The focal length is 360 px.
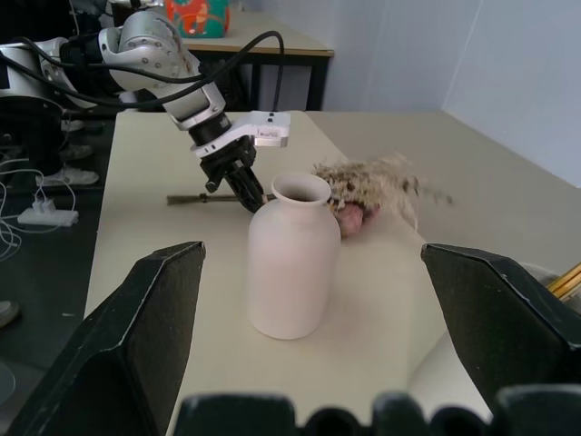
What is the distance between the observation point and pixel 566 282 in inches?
8.17

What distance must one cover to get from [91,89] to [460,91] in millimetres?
795

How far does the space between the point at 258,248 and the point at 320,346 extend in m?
0.12

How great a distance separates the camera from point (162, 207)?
48.1cm

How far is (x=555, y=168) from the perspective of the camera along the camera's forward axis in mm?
659

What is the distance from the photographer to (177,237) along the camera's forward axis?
17.09 inches

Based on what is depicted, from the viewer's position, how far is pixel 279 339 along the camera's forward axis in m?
0.33

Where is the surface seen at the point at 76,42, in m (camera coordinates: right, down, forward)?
(-0.202, -0.170, 0.343)

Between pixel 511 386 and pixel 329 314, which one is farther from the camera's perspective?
pixel 329 314

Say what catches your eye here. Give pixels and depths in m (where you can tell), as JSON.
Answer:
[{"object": "short vase", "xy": [288, 258], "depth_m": 0.275}, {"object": "orange box", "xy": [195, 17]}]

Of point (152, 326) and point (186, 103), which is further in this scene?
point (186, 103)

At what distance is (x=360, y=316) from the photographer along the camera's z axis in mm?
365

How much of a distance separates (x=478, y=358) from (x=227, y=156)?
37.9 cm

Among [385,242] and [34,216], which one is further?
[34,216]

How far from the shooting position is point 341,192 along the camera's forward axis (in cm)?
43.9

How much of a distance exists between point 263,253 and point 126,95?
229 mm

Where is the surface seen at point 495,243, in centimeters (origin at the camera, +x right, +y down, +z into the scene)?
(29.4, 3.7, 49.8)

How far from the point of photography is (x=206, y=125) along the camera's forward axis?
0.40 metres
